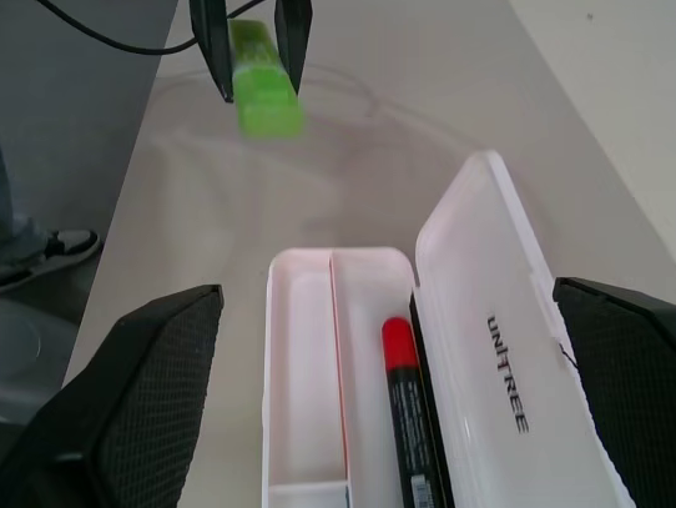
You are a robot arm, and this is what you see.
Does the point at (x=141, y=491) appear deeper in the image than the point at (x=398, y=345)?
No.

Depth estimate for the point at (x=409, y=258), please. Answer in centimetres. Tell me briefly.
The camera is 31.6 centimeters from the point at (x=409, y=258).

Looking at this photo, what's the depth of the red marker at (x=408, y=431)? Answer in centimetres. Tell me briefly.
I'd estimate 23.1 centimeters.

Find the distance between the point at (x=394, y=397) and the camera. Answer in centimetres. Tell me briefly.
The camera is 24.2 centimeters from the point at (x=394, y=397).

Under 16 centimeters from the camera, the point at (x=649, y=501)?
Yes.

